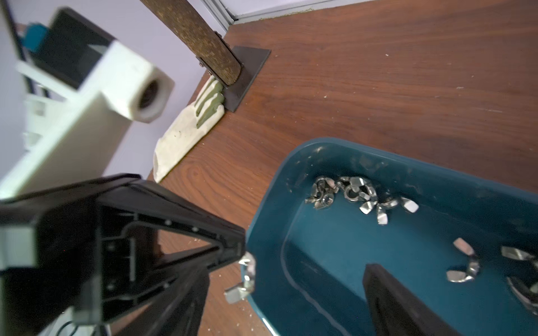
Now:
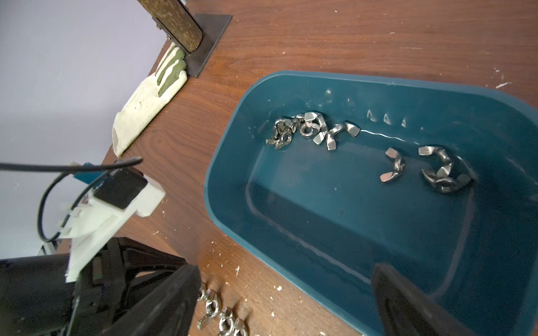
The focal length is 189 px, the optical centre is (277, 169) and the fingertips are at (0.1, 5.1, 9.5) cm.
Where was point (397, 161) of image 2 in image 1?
[472, 262]
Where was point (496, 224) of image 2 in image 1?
out of view
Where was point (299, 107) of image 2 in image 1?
[344, 167]
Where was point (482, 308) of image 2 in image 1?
out of view
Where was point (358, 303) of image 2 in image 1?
out of view
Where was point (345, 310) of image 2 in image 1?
out of view
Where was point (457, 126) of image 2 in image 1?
out of view
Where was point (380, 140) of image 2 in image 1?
[446, 221]
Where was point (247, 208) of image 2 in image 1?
[281, 272]
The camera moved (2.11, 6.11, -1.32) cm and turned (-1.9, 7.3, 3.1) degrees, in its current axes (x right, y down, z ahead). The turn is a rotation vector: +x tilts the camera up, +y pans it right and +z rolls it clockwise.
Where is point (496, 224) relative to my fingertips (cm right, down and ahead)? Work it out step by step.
Same point in image 1: out of view, so can't triangulate
Depth by eye ≈ 13.6 cm
Right of the camera ≈ 15.9 cm
Down from the camera ≈ 3.7 cm
From the fingertips = (right, down, depth) − fingertips = (15.9, 3.7, 13.6) − (0.1, 5.1, 9.5) = (15.8, -1.4, 4.1) cm
If I closed now, would that point be between the fingertips? no
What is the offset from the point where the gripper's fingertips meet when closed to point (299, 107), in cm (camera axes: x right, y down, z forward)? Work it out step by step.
Same point in image 1: (344, 167)
Lens distortion: small
Corrected for the turn = (344, 167) rotated by (1.9, -7.3, -3.1) degrees = (318, 158)
Shift in y = 158 − 107 = 51 px
Pixels from centre = 158 − 169 = -11 px
Depth = (focal length × move down − pixels from centre × move ahead) ÷ shift = (189 × 6.11 − (-11) × (-1.32)) ÷ 51 = (1154.79 − 14.52) ÷ 51 = 1140.27 ÷ 51 = 22.4 cm
Right of the camera ≈ 2.7 cm
Down from the camera ≈ -6.9 cm
From the fingertips = (right, down, depth) − fingertips = (2.7, -6.9, 22.4) − (0.1, 5.1, 9.5) = (2.6, -12.0, 12.9) cm
If I closed now, would that point be between the fingertips? no
